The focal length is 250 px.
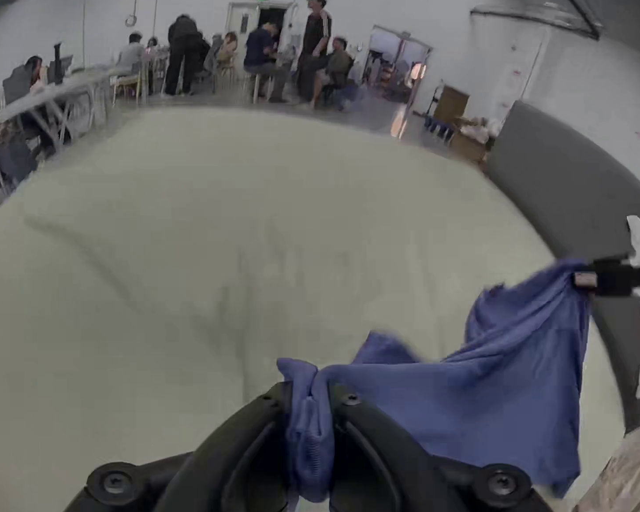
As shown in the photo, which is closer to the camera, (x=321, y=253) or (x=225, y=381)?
(x=225, y=381)

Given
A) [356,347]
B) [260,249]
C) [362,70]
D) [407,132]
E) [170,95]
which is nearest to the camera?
[356,347]

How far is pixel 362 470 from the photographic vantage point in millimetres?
86

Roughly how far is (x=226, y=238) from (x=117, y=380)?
0.276 m

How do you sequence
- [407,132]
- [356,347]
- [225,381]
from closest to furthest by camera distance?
1. [225,381]
2. [356,347]
3. [407,132]

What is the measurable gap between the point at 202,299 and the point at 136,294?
0.100 meters

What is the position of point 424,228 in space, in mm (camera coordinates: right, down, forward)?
(253, -69, 578)

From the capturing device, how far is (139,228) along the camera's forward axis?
37.3 centimetres

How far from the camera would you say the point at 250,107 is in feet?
10.370

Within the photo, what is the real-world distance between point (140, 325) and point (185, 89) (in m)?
4.635

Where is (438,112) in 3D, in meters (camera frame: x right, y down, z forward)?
(2.515, -3.047, 4.409)

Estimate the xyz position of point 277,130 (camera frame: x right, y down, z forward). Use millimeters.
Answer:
(-153, -477, 867)

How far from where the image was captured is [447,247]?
21.47 inches

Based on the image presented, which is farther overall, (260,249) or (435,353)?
(260,249)

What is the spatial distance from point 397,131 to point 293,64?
80.51 inches

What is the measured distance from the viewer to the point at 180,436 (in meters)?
0.187

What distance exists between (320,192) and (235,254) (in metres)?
0.276

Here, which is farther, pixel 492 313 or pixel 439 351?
pixel 492 313

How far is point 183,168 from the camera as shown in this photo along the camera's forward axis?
54.2cm

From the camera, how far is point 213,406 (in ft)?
0.726

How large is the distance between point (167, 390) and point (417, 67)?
25.956 feet

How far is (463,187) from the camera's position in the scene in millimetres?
915

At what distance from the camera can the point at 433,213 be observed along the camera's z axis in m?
0.650
